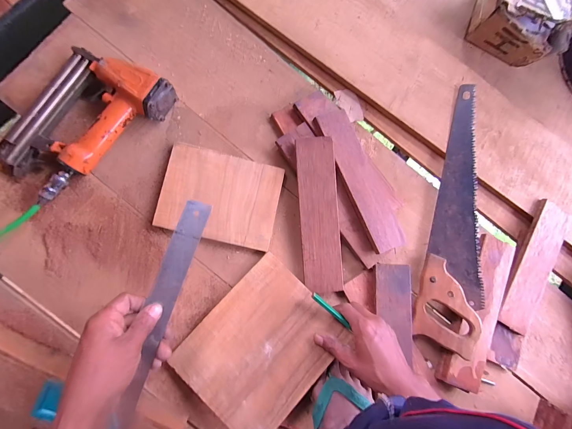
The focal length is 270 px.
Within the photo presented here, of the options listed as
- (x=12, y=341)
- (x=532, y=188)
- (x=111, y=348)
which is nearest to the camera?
(x=111, y=348)

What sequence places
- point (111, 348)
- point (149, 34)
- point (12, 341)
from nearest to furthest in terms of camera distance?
point (111, 348) < point (12, 341) < point (149, 34)

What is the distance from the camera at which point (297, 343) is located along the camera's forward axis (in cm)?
42.3

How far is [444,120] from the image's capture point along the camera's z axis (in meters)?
0.521

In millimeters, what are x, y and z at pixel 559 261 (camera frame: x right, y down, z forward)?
(532, 92, 527)

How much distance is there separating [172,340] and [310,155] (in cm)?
36.9

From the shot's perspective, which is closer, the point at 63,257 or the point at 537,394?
the point at 63,257

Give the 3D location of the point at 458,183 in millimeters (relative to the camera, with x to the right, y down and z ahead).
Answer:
(321, -58, 504)

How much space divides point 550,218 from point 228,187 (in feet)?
1.974

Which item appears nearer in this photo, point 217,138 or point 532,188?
point 217,138

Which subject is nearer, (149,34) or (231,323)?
(231,323)

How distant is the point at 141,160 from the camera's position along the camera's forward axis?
1.474ft

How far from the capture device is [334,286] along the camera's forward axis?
456 mm

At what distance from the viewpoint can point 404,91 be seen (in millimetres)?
515

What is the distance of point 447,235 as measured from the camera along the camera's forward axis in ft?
1.609

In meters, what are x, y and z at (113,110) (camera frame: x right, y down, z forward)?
(-0.265, -0.160, 0.417)

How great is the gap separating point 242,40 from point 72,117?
0.316 meters

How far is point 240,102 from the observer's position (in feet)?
1.602

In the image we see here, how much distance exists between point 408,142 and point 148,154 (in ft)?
1.554

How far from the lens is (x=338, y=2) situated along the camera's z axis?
517 mm

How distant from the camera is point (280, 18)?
49.3cm

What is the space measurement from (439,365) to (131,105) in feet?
2.177

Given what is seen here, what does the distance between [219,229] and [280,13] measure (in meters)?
0.406
